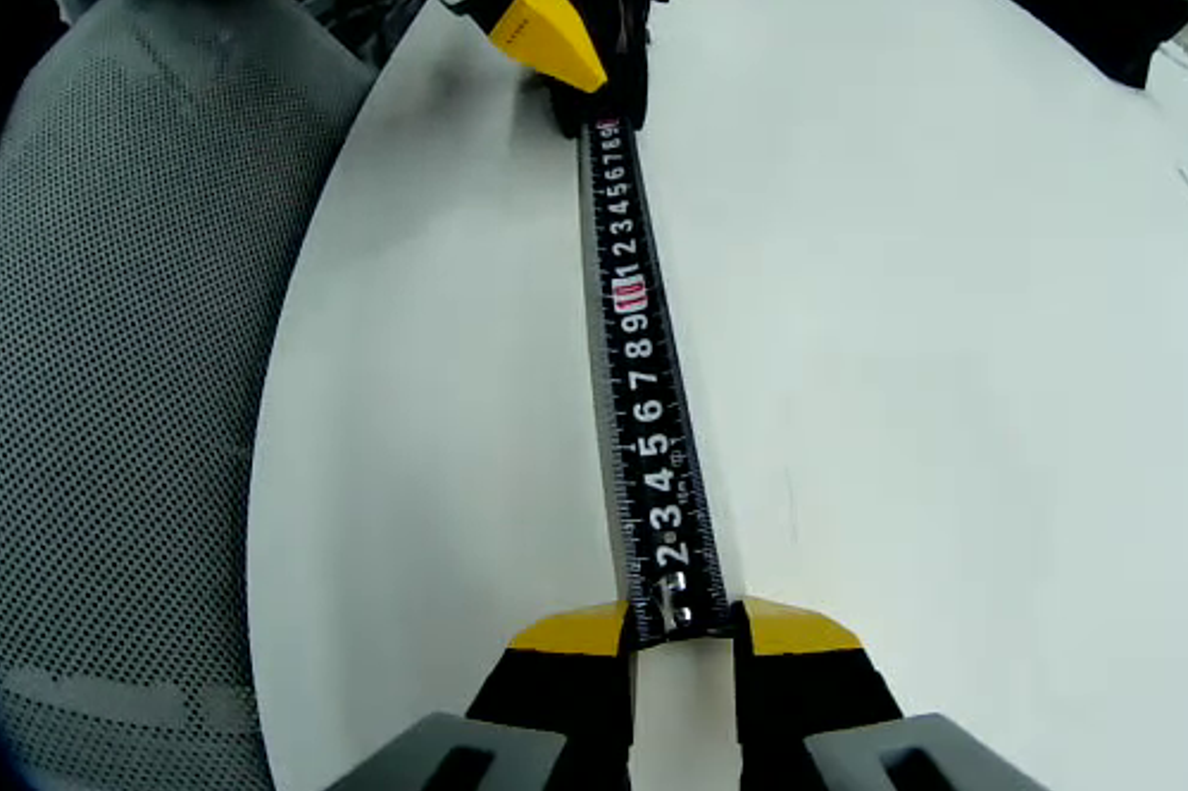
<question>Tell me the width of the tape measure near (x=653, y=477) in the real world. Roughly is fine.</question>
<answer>26mm</answer>
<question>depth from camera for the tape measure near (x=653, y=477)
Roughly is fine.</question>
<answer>131mm</answer>
